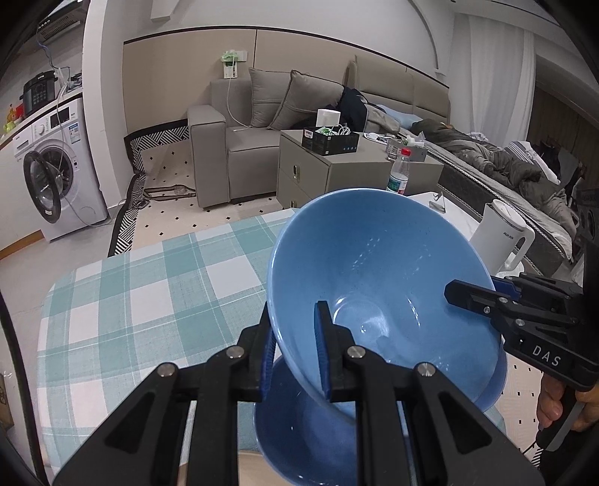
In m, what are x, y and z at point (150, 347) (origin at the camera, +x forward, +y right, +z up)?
(0.256, -0.211, -0.143)

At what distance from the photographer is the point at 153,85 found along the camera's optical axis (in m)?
1.119

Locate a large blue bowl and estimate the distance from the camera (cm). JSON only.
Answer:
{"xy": [381, 269], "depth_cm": 19.0}

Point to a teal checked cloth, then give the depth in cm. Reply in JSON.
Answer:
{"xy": [131, 299], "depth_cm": 30.7}

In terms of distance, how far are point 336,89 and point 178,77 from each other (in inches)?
46.07

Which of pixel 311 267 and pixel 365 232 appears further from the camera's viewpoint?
pixel 365 232

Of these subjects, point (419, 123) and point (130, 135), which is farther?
point (419, 123)

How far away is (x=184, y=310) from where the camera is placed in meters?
0.313

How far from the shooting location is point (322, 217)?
0.158 m

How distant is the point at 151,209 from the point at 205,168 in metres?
0.506

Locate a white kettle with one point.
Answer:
(502, 235)

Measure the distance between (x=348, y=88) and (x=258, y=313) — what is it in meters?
1.694

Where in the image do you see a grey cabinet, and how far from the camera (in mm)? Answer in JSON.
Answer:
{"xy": [337, 168], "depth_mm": 697}

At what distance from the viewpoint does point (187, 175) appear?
159.9 cm

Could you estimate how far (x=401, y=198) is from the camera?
0.171m

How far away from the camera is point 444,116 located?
7.766 feet

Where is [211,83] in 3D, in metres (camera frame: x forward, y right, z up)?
(1.270, -0.632, 1.203)

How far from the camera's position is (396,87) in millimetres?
1842

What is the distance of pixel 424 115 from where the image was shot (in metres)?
2.211

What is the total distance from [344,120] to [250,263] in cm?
134.7

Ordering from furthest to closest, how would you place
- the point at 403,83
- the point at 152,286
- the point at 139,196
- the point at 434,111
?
1. the point at 434,111
2. the point at 403,83
3. the point at 139,196
4. the point at 152,286
